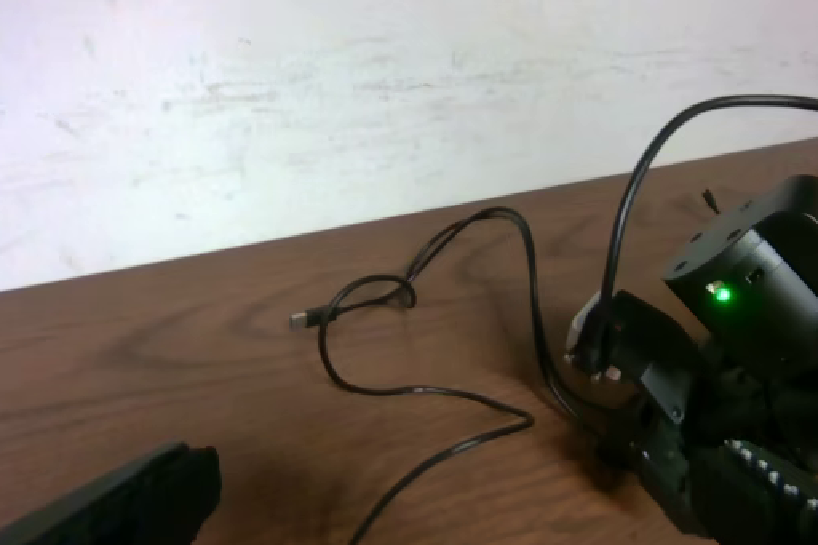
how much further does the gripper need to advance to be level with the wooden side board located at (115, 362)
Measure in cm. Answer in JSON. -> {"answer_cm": 25.8}
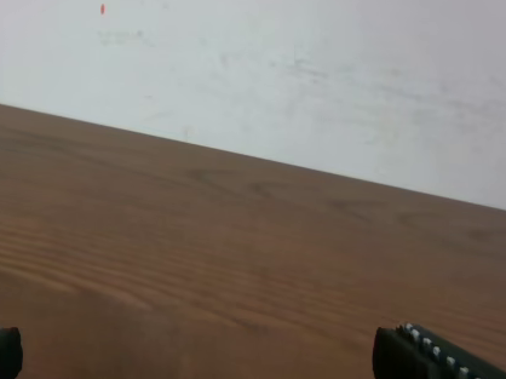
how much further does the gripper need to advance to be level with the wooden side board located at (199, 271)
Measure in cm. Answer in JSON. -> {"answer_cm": 24.9}
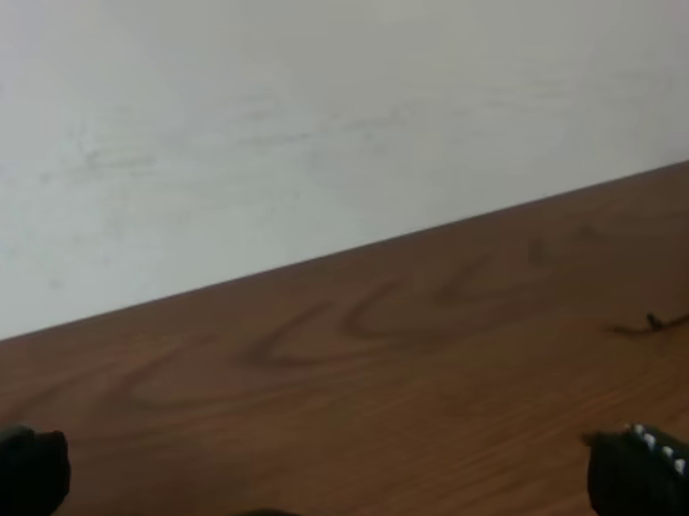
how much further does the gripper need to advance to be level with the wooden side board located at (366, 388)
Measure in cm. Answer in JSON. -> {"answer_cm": 31.2}
